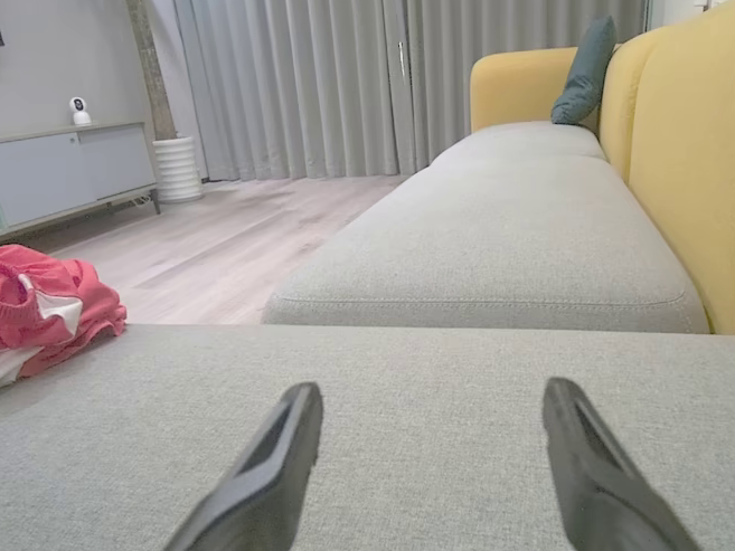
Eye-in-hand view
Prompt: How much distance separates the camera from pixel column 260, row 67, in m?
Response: 4.09

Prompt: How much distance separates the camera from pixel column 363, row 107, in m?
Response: 3.97

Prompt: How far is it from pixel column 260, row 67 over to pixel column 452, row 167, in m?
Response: 2.92

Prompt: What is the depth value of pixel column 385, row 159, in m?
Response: 4.03

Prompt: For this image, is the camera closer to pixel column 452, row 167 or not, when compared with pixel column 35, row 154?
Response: yes

